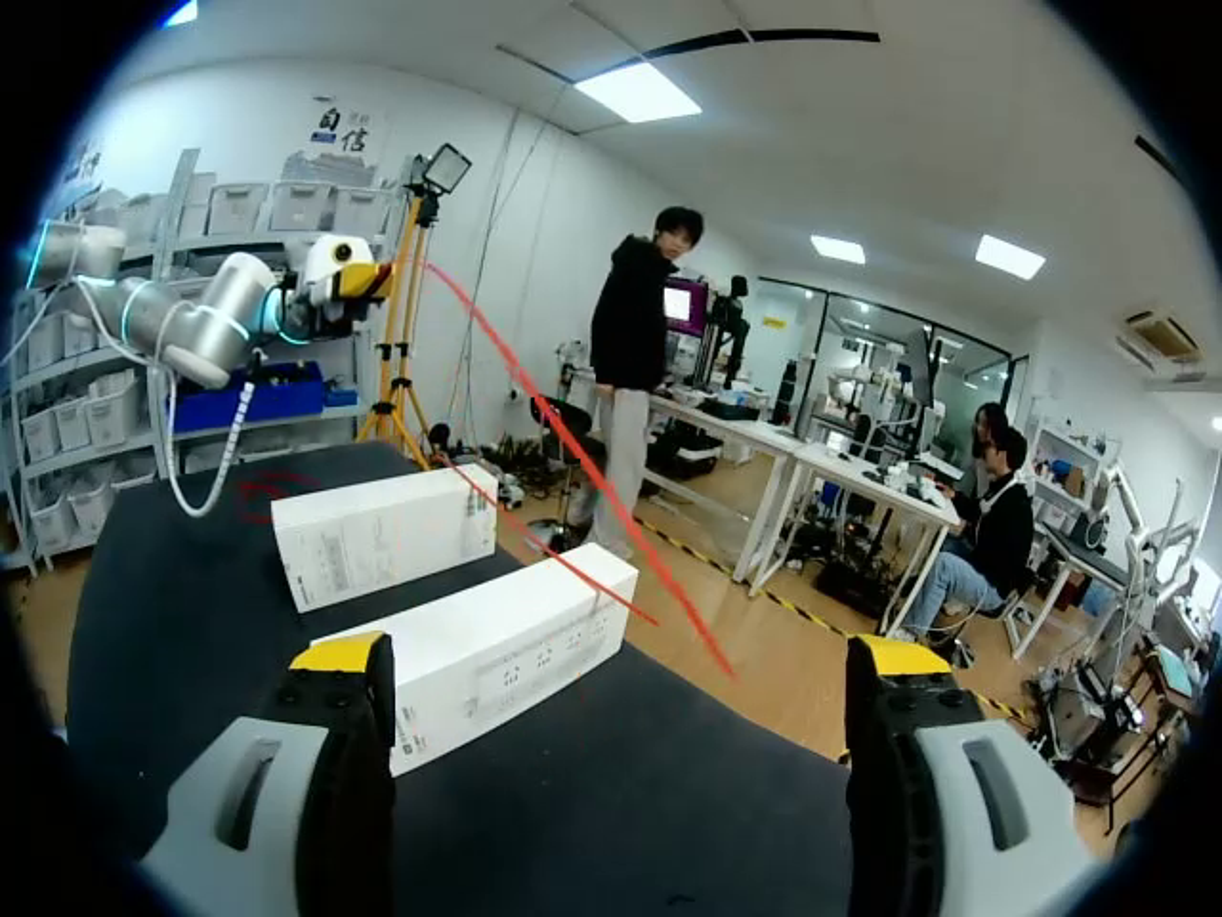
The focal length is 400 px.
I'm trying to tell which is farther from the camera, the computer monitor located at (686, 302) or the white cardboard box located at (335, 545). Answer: Between the computer monitor located at (686, 302) and the white cardboard box located at (335, 545), the greater distance from the camera belongs to the computer monitor.
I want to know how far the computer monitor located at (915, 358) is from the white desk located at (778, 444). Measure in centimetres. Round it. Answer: Straight-line distance, the computer monitor located at (915, 358) to the white desk located at (778, 444): 87 cm.
